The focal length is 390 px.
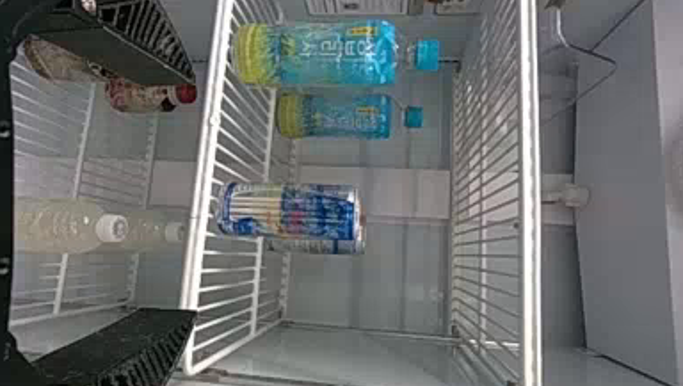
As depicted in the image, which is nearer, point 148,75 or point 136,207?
point 148,75

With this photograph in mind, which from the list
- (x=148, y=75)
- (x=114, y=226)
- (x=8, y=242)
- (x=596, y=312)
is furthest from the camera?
(x=596, y=312)

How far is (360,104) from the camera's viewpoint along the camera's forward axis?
535mm

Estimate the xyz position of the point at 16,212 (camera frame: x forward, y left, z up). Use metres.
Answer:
(0.406, 0.348, -0.021)

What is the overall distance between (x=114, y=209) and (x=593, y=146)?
2.638 feet

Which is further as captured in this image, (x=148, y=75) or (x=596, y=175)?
(x=596, y=175)

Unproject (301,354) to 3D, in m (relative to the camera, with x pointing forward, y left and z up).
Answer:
(0.458, 0.048, -0.193)

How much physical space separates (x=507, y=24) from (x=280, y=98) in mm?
303

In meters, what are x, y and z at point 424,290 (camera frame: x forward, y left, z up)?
(0.648, -0.139, -0.164)

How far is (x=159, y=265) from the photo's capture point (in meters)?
0.694

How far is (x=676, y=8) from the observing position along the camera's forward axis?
0.462 meters

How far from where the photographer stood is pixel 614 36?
0.550 m

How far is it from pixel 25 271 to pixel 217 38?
1.792 ft

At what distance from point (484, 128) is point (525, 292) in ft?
0.771

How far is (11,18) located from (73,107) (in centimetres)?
72.3

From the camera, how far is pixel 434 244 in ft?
2.154

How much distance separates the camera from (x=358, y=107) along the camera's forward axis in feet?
1.753

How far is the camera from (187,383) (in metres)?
0.344

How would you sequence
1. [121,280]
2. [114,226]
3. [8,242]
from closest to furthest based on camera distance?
[8,242], [114,226], [121,280]

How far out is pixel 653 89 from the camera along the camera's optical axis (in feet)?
1.529

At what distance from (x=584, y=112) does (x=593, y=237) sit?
200mm

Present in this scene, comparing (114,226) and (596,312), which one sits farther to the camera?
(596,312)

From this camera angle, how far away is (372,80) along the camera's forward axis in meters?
0.386
